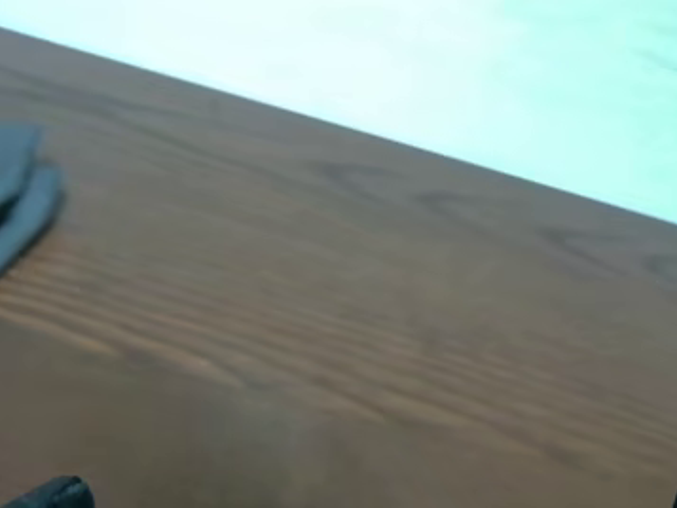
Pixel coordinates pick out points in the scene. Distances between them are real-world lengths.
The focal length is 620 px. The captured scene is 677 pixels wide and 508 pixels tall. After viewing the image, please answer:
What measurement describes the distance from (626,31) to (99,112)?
1.406 feet

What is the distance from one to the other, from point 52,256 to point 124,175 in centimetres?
9.9

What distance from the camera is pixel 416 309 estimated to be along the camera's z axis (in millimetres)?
384

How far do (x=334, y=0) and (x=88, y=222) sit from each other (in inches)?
11.05

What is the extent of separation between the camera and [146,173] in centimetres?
44.0

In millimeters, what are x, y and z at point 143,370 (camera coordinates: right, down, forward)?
(-92, 56, 297)

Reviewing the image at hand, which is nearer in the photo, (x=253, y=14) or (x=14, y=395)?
(x=14, y=395)

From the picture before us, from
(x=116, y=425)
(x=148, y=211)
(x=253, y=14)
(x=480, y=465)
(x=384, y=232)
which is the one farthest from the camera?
(x=253, y=14)

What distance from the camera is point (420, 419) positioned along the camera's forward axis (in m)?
0.31

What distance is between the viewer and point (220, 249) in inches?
15.35

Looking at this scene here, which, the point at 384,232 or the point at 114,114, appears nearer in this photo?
the point at 384,232

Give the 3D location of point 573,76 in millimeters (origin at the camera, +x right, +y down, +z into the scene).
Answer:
(205, -154, 528)

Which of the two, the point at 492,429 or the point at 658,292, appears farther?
the point at 658,292

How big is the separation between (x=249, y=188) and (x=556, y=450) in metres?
0.27

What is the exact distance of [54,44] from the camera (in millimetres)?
578

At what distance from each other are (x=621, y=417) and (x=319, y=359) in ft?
0.59

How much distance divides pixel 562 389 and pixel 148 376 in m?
0.23

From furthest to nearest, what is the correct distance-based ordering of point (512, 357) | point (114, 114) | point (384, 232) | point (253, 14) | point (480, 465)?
point (253, 14)
point (114, 114)
point (384, 232)
point (512, 357)
point (480, 465)

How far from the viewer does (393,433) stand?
0.982 feet

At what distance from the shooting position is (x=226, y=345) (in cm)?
32.3

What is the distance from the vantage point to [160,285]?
1.147ft

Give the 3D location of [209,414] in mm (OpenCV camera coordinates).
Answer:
(-59, 74, 285)

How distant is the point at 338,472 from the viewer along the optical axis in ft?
0.90
